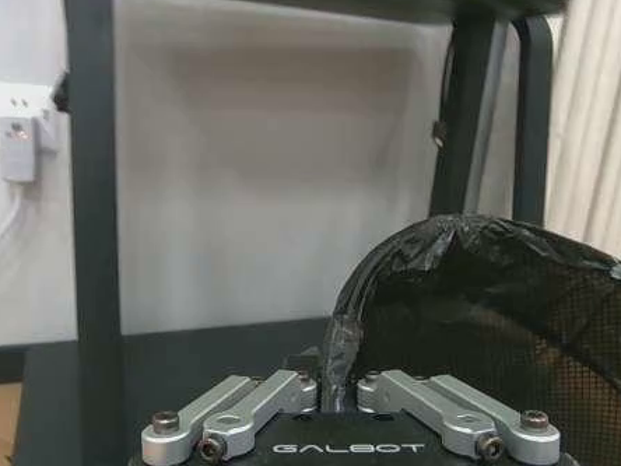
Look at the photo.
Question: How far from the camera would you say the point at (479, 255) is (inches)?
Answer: 10.6in

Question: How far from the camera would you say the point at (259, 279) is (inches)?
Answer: 35.6in

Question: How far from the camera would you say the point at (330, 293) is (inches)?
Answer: 37.6in

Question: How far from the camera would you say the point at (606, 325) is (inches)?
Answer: 11.1in

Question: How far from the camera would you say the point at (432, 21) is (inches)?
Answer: 30.8in

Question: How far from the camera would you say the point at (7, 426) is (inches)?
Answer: 28.4in

